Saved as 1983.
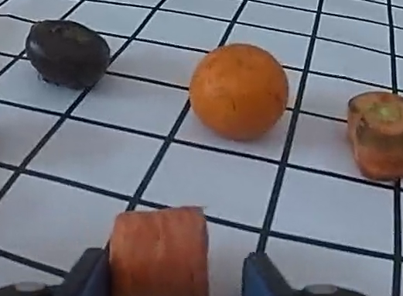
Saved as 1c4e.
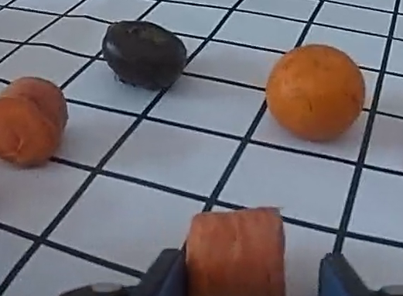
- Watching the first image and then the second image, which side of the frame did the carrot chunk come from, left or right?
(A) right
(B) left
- (B) left
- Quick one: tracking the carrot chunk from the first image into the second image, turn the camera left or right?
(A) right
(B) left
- (A) right
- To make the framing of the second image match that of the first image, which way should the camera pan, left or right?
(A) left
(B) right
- (B) right
